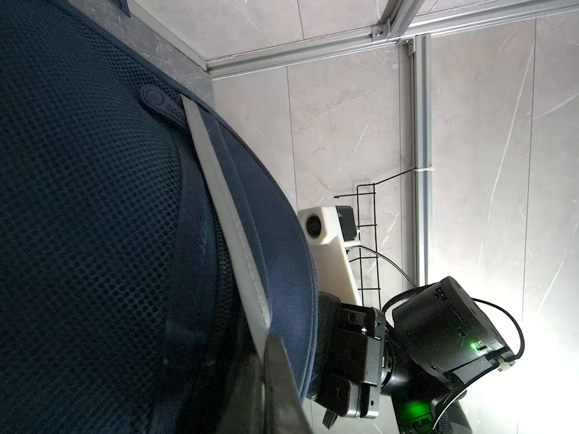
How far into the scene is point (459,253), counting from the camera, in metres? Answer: Around 0.650 m.
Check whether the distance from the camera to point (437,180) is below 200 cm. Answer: Yes.
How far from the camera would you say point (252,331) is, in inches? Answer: Around 3.2 in.
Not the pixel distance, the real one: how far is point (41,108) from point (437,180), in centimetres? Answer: Around 69.7 cm.
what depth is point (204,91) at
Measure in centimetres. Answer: Around 54.0 cm.
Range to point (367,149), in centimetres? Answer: Around 64.0 cm.
